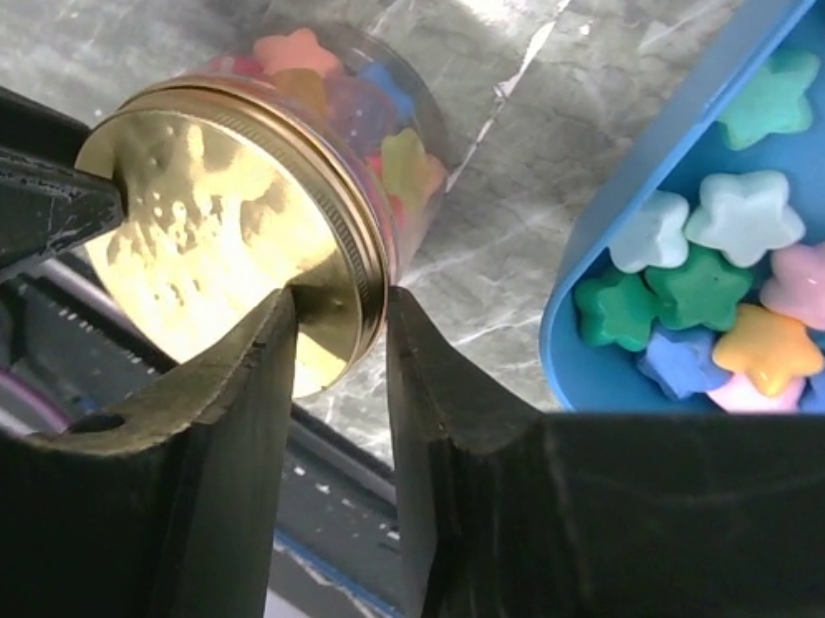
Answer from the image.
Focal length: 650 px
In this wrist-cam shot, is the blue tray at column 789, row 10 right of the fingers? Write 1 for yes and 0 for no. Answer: 1
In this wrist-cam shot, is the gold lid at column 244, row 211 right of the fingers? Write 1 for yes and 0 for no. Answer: 0
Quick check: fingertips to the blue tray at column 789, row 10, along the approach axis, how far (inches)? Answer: 0.5 inches forward.
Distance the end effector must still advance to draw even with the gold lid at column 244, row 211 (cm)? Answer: About 1.2 centimeters.
